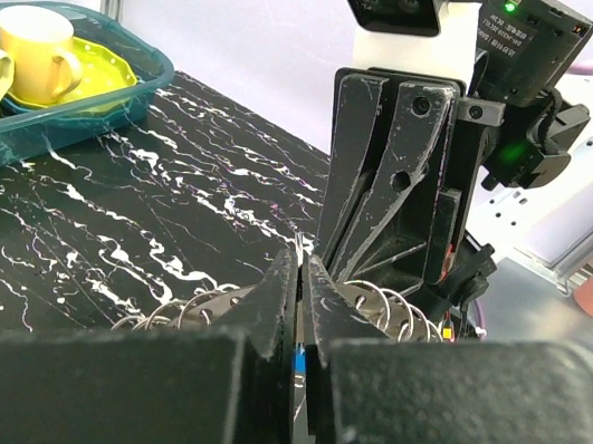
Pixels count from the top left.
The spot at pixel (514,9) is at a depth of 21.7 centimeters.
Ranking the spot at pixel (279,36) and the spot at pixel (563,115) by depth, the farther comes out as the spot at pixel (279,36).
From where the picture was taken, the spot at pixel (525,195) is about 47.1 centimeters away.
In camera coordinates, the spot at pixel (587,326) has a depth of 71.5 centimeters.
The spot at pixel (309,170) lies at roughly 75.1 centimeters from the camera.
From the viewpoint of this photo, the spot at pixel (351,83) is 19.5 centimeters away.
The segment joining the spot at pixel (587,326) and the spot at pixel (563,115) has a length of 57.2 centimeters.
